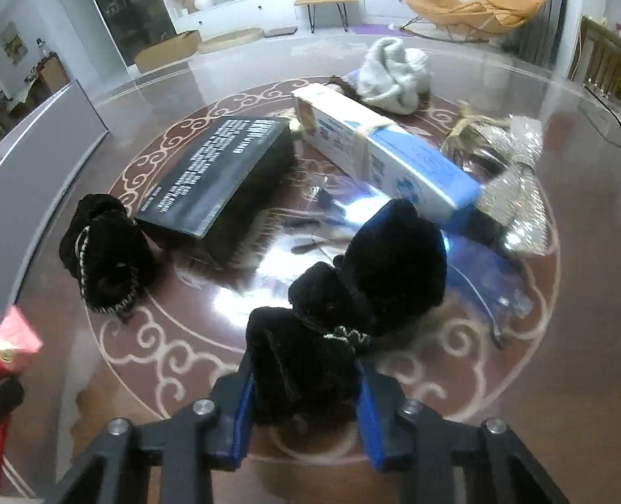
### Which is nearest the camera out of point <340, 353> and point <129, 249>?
Point <340, 353> is in front.

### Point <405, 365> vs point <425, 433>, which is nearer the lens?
I'd say point <425, 433>.

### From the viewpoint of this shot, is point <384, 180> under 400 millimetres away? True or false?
True.

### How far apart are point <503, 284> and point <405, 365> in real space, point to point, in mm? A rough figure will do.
Looks like 76 millimetres.

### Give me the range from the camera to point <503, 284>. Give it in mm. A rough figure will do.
It's roughly 140 millimetres from the lens.

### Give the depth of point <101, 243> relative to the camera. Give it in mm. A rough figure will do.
The depth is 145 millimetres.

